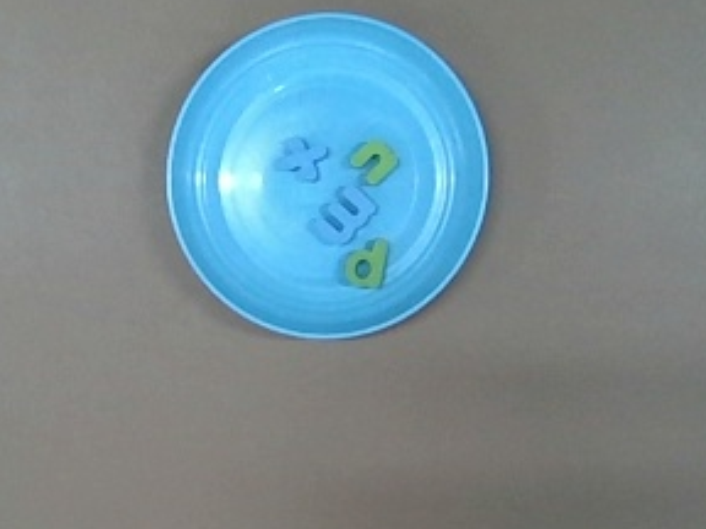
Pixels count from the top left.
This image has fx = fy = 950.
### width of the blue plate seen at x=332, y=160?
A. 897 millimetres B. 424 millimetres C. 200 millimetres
C. 200 millimetres

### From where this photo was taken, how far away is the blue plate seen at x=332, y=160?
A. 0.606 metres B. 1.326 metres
A. 0.606 metres

